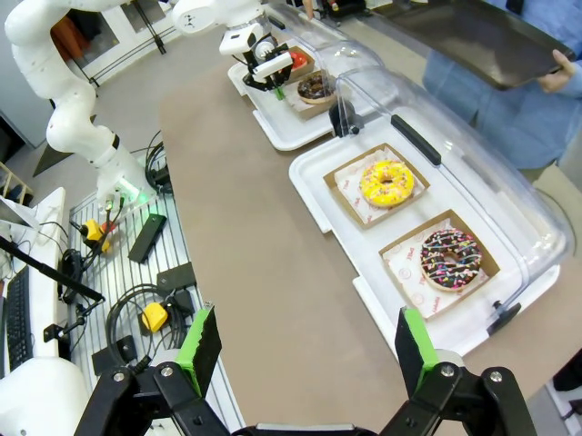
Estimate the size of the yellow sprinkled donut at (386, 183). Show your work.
Physical span ~ 9.2 cm
Opposite edges: (360, 183), (413, 183)
Span in pixels = 413 - 360 = 53 px
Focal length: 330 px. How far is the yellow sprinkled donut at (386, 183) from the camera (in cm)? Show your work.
Depth = focal length * physical span / span in pixels = 330 * 9.2 / 53 = 57.3 cm
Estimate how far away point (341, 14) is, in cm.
259.2
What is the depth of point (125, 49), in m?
3.476
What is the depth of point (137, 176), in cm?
94.2
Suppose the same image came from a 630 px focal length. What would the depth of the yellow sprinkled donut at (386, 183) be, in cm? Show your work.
Depth = focal length * physical span / span in pixels = 630 * 9.2 / 53 = 109.4 cm
